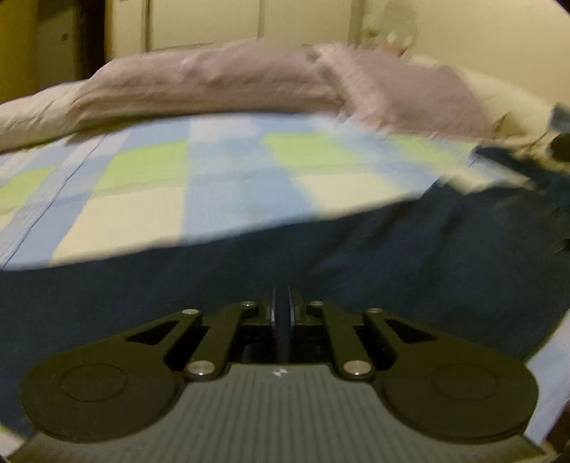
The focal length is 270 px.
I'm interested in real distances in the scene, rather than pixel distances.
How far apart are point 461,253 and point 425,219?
5.1cm

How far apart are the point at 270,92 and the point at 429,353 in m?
0.67

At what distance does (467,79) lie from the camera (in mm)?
889

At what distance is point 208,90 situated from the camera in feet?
1.88

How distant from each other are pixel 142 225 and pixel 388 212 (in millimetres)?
247

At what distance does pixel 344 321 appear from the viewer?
8.7 centimetres

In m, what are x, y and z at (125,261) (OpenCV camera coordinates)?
(-0.119, 0.025, 0.181)

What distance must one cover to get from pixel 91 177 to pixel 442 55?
1809mm

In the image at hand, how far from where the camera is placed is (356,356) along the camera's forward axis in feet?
0.21

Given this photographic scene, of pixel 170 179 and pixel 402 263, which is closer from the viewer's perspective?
pixel 402 263

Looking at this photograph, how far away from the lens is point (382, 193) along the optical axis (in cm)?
34.8

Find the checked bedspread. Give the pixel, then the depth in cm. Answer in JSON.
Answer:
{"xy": [200, 185], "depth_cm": 33.0}

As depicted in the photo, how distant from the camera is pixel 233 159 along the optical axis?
404 millimetres

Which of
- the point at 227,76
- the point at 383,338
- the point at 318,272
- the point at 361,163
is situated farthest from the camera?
the point at 227,76

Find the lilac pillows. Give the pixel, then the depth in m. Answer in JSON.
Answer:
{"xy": [221, 86], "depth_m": 0.576}

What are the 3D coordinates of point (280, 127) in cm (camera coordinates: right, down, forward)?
(0.1, -22.3, 55.8)

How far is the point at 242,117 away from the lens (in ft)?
2.00

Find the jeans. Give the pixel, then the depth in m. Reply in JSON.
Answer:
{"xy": [321, 264], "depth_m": 0.186}

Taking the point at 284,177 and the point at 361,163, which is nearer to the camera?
the point at 284,177

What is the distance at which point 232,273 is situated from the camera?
0.579 feet
